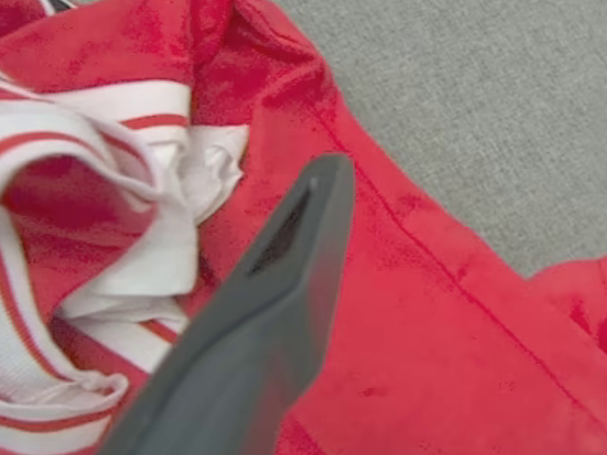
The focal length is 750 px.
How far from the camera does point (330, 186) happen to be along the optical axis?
0.102 m

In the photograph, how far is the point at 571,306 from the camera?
0.746 feet

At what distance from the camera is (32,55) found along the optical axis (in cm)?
22.9

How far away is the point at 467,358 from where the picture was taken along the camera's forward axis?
0.213m

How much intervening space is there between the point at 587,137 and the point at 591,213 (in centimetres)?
3.3

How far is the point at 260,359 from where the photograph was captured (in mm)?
84

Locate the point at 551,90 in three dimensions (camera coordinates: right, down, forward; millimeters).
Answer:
(99, -55, 287)

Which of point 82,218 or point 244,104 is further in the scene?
point 244,104

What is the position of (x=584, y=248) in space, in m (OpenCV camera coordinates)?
(0.103, 0.009, 0.267)

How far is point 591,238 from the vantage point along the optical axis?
26.8 cm

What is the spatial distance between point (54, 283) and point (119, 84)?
0.185ft

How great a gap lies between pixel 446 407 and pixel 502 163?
0.106 metres

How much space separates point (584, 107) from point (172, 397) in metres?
0.250

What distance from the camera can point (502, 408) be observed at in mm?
204

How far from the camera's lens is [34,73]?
8.95 inches

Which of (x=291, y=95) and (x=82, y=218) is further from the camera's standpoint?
(x=291, y=95)

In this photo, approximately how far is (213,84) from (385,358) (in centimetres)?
10.5

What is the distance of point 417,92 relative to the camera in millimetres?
283

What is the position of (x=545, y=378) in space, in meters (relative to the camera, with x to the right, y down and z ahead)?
(0.067, 0.043, 0.205)

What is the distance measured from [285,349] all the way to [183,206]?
138 millimetres
